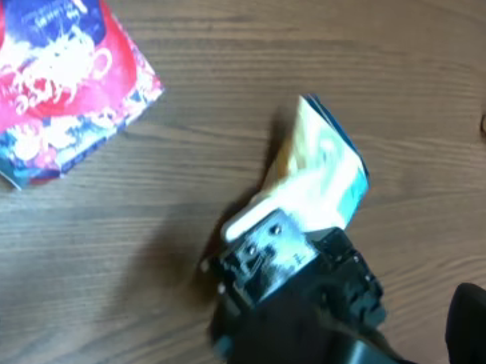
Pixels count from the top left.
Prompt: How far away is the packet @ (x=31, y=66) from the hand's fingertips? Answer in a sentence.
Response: The distance separating the packet @ (x=31, y=66) from the fingertips is 24.0 cm.

